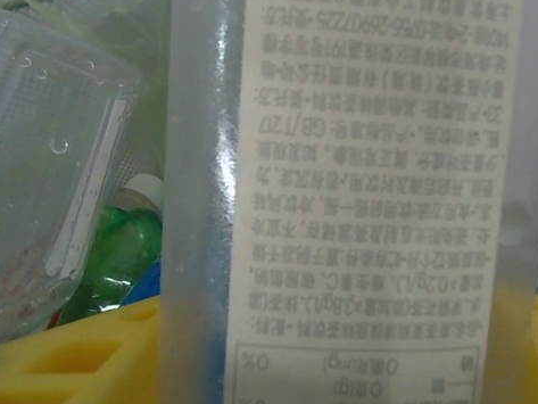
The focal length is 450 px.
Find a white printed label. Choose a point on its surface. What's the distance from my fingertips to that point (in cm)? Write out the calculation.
Where the fingertips would meet: at (330, 309), depth ≈ 9.3 cm
White printed label: at (370, 142), depth ≈ 5.7 cm
Ahead = object depth - fingertip depth = 5.7 - 9.3 = -3.6 cm
Right of the fingertips ≈ 0.5 cm
Down from the fingertips ≈ -3.5 cm
Total distance = √(ahead² + right² + down²) = √((-3.6)² + 0.5² + (-3.5)²) = 5.0 cm
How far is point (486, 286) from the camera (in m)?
0.061
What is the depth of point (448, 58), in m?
0.057
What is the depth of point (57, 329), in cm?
7.3
